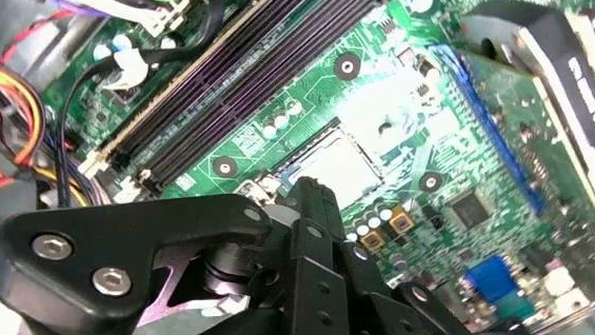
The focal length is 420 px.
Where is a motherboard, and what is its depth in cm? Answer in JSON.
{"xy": [370, 94], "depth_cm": 19.1}
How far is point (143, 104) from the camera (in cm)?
19.3
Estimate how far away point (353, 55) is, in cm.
18.1
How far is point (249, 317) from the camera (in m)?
0.083
